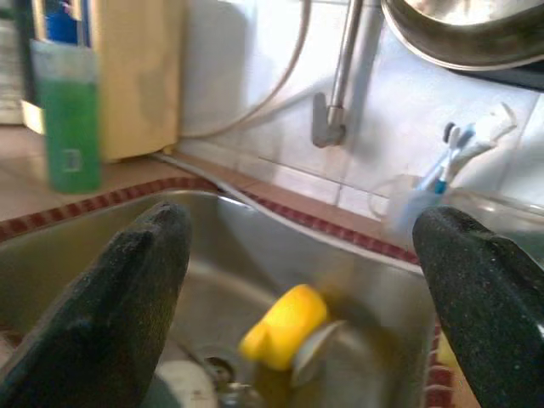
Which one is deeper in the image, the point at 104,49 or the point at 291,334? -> The point at 104,49.
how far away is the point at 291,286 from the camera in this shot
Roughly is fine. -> 49 cm.
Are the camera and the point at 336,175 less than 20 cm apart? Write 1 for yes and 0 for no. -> 0
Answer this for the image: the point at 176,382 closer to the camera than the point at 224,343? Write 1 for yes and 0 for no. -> 1
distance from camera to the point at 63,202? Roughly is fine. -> 40 cm.
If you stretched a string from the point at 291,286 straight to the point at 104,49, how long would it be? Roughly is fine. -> 40 cm.
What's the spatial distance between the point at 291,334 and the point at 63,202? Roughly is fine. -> 30 cm.
